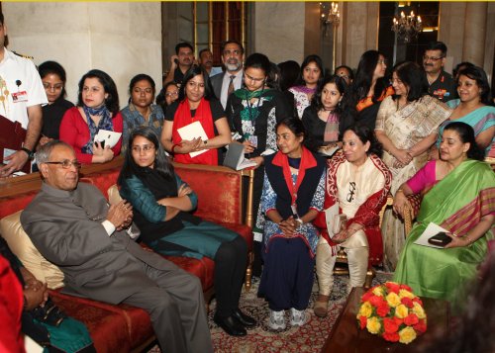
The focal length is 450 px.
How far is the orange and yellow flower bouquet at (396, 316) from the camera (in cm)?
204.1
